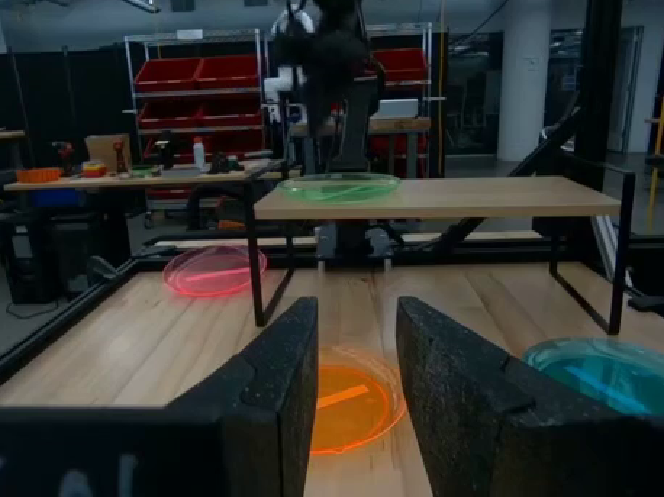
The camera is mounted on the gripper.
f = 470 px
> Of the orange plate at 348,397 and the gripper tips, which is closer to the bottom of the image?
the orange plate at 348,397
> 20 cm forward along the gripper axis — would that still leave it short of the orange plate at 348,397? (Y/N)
Y
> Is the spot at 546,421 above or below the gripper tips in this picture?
below
